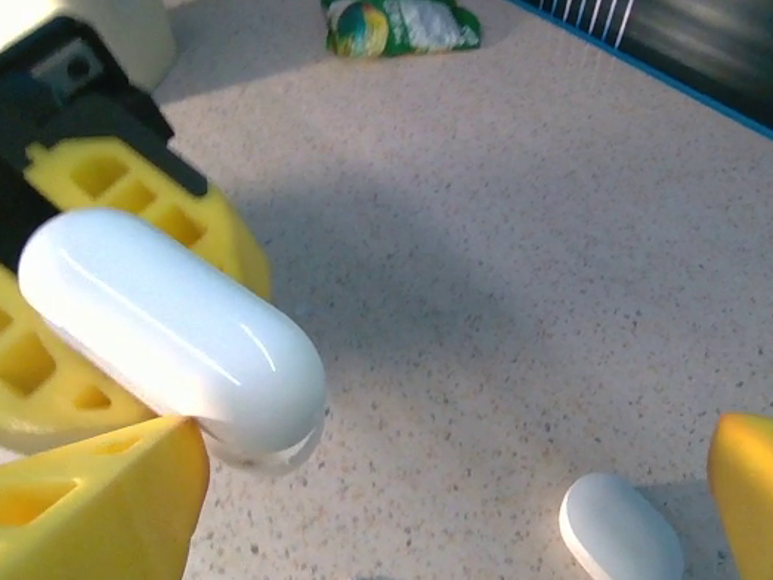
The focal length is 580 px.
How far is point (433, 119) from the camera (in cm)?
51.1
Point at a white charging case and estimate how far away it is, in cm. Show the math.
Location: (167, 324)
Endpoints: (35, 233), (320, 432)
Span in the image = sqrt((320 - 35)^2 + (432 - 233)^2) = 348 px
True span ≈ 6.0 cm
Distance = focal length * true span / span in the image = 580 * 6.0 / 348 = 10.0 cm
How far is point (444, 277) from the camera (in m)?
0.39
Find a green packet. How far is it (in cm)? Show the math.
Location: (383, 14)
Endpoints: (324, 11), (476, 18)
Span in the image = sqrt((476 - 324)^2 + (18 - 11)^2) = 152 px
True span ≈ 15.9 cm
Distance = focal length * true span / span in the image = 580 * 15.9 / 152 = 60.7 cm
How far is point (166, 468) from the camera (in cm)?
8.2
